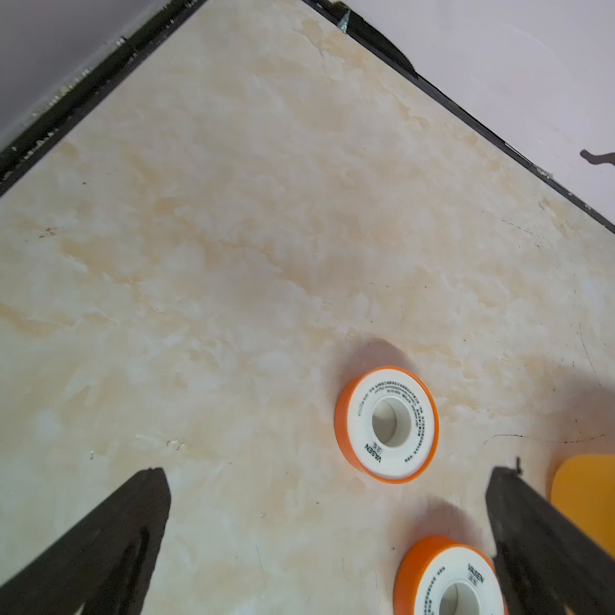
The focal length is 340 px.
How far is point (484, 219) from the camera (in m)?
0.35
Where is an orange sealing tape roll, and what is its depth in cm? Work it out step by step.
Position in the image: (385, 421)
Endpoints: (334, 425), (438, 425)
Span in pixels = 438 - 334 = 104 px
True span ≈ 7.7 cm
Distance from the camera = focal length · true span / span in pixels = 340 · 7.7 / 104 = 25.2 cm
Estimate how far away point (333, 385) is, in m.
0.26
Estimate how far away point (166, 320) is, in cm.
23.4
